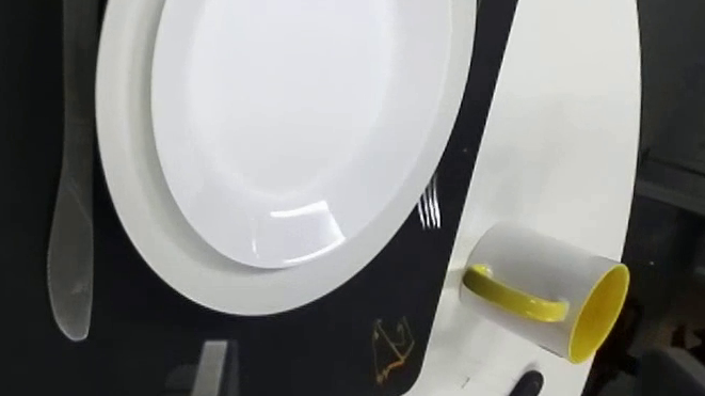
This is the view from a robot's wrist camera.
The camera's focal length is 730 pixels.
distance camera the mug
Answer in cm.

54.1 cm

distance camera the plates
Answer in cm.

36.4 cm

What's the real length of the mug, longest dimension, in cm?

12.6 cm

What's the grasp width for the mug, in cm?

7.7 cm

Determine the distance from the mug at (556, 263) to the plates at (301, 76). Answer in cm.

27.6 cm

